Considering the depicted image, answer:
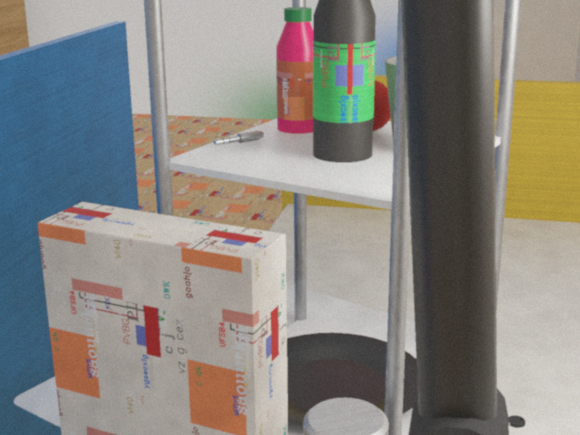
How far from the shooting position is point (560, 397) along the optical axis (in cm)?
98.6

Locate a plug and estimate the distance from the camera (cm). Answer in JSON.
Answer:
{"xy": [240, 138], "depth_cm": 91.7}

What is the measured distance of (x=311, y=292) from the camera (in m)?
1.261

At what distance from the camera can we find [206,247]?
642mm

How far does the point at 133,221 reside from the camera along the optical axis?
0.696 metres

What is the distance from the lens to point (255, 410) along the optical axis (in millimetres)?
662

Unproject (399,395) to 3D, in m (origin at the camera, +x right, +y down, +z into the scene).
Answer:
(0.099, 0.161, 0.784)

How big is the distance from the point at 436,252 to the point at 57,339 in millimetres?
342

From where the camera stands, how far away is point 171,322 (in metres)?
0.670

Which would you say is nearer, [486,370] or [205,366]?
[486,370]

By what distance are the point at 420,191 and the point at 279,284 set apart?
0.157m

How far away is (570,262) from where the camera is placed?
1.361m

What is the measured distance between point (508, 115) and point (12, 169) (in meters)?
0.719

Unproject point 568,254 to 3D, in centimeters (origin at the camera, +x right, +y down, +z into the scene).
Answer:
(44.8, 6.0, 138.9)

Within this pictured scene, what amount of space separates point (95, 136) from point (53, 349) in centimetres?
83.6

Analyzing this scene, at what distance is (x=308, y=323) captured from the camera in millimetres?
1150

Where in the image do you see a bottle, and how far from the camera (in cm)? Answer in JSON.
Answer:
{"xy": [296, 72], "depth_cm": 93.5}

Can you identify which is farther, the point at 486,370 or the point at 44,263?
the point at 44,263
